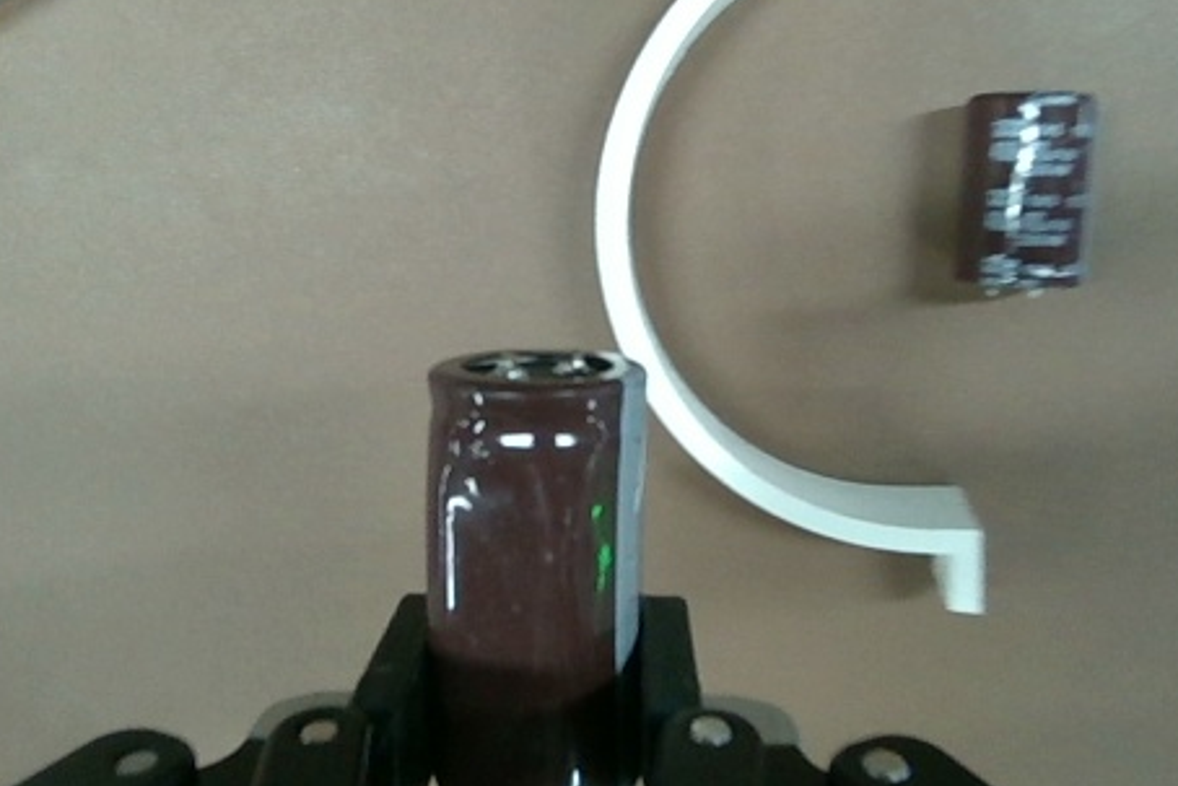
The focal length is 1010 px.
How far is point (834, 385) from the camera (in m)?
0.272
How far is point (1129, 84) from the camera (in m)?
0.257
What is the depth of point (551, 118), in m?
0.269
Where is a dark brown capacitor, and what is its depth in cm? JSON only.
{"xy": [530, 533], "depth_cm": 12.9}
